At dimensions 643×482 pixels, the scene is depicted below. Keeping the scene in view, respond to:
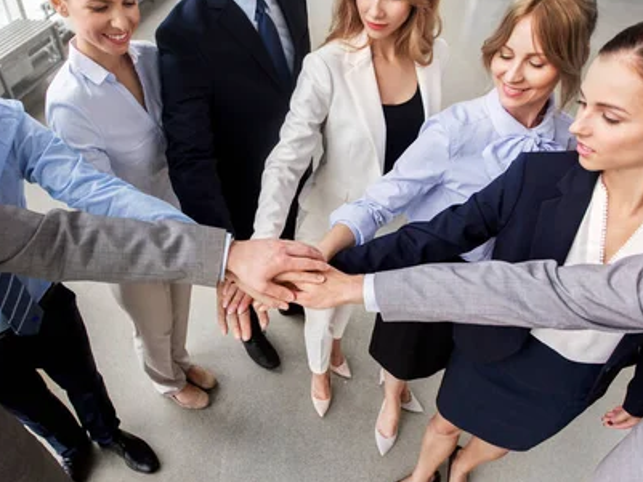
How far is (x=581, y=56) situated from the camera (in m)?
1.31

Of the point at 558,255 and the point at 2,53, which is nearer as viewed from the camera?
the point at 558,255

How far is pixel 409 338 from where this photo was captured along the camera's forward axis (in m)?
1.60

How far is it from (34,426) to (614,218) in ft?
6.07

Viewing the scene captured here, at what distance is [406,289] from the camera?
1117 millimetres

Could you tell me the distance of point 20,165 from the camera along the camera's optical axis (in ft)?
3.85

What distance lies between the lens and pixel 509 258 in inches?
48.4

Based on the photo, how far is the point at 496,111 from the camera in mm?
1383

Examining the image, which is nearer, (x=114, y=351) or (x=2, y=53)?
(x=114, y=351)

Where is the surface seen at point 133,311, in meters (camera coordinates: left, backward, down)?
(0.68, -1.65, 0.25)

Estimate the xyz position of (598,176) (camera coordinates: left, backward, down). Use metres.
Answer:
(-0.63, -1.12, -0.15)

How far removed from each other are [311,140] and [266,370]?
119cm

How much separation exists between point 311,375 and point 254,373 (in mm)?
272

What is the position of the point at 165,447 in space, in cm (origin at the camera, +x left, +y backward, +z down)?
(65, -194, 85)

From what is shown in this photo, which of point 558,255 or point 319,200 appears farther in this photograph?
point 319,200

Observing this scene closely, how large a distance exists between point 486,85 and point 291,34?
132 inches

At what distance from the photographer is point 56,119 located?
1.32 meters

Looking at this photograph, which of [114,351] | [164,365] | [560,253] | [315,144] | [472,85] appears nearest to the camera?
[560,253]

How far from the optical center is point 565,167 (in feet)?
3.82

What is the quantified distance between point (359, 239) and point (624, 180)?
0.65 m

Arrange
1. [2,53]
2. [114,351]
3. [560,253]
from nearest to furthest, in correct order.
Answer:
1. [560,253]
2. [114,351]
3. [2,53]

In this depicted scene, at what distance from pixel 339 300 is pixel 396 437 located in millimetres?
1100

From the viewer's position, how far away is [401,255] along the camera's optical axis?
1.29 metres
